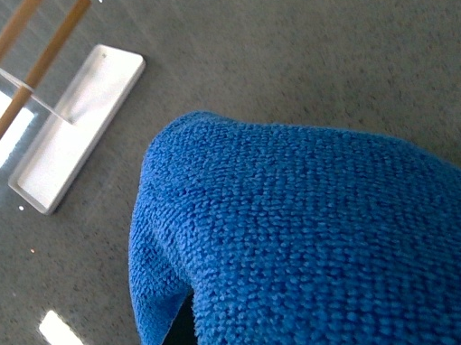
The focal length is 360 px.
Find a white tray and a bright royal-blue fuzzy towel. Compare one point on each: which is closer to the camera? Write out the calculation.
White tray: pixel (59, 151), depth: about 48.4 cm
Bright royal-blue fuzzy towel: pixel (316, 241), depth: about 6.0 cm
Depths: 6.0 < 48.4
Closer: bright royal-blue fuzzy towel
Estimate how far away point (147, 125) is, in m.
0.440
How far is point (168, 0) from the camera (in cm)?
51.0
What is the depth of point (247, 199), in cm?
6.7
